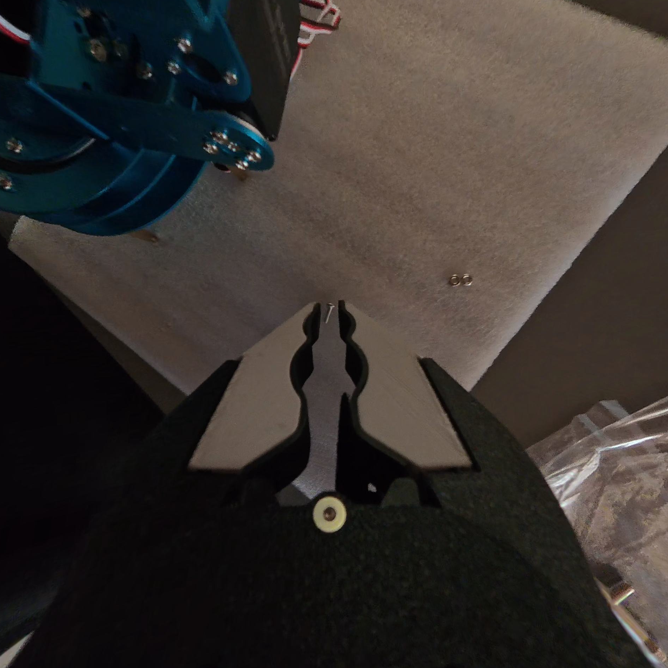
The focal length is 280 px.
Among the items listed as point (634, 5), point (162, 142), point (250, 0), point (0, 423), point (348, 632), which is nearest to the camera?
point (348, 632)

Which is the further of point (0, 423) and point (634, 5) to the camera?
point (0, 423)

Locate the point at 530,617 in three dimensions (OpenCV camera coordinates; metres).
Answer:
(0.028, 0.040, 0.041)

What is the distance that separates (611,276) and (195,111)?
0.18 m

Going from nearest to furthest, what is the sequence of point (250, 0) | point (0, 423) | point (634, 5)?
point (250, 0)
point (634, 5)
point (0, 423)

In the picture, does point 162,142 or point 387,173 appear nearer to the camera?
point 162,142

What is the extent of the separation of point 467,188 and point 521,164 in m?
0.03

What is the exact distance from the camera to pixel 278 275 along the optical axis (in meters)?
0.17

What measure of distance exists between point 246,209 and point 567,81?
17.4 cm

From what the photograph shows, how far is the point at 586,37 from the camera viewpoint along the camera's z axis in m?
0.13

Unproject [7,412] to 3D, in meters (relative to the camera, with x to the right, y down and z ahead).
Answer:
(-0.205, 0.048, 0.177)

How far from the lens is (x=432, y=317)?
15.2 cm

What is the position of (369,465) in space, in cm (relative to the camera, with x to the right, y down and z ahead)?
(0.9, 3.3, 7.2)

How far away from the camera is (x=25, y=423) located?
0.604 ft

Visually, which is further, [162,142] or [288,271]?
[288,271]

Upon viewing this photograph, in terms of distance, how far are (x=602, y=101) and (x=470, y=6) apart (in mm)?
80

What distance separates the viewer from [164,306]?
0.18m

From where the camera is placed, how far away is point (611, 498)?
0.455 feet

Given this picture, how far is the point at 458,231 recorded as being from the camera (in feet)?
0.48

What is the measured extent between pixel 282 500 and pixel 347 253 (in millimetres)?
153

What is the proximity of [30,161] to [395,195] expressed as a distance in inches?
6.10

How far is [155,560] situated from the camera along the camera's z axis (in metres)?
0.05

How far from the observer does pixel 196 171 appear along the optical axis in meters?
0.12
